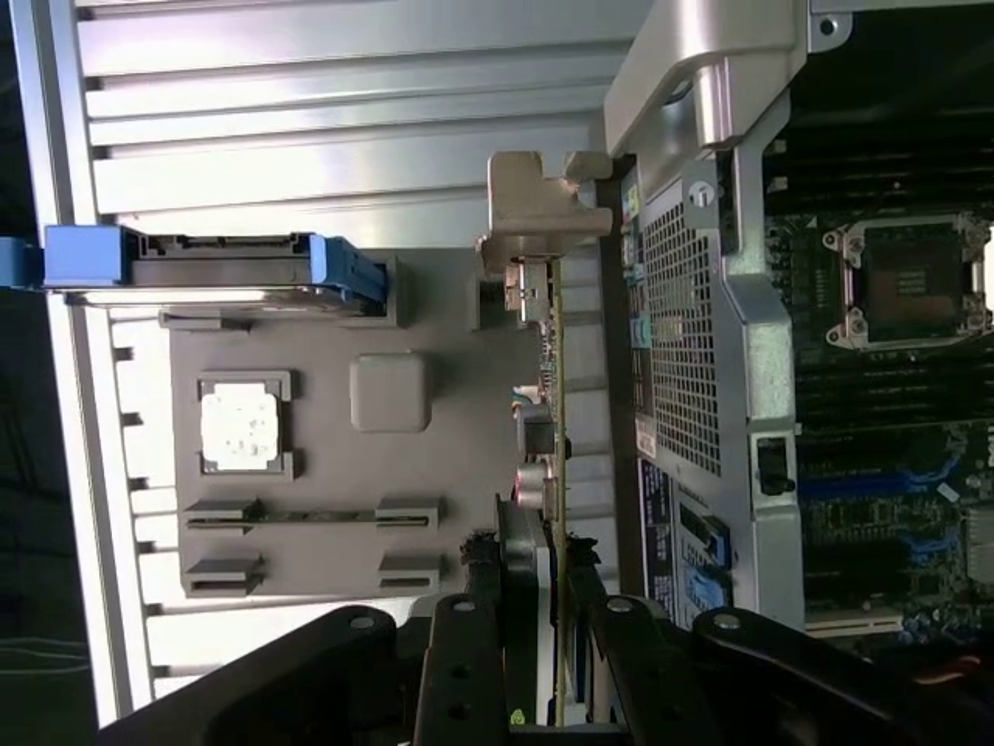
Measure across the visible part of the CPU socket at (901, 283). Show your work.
Actual size ≈ 8.1 cm
Opposite edges: (842, 287), (981, 278)
Apparent size = √((981 - 842)² + (287 - 278)²) = 139 px
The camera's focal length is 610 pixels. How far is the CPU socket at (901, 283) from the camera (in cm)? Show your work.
Depth = focal length · actual size / apparent size = 610 · 8.1 / 139 = 35.5 cm
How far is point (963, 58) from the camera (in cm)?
25.9
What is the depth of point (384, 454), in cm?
36.8
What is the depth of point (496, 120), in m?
0.362
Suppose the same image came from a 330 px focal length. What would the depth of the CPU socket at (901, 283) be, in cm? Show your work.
Depth = focal length · actual size / apparent size = 330 · 8.1 / 139 = 19.2 cm
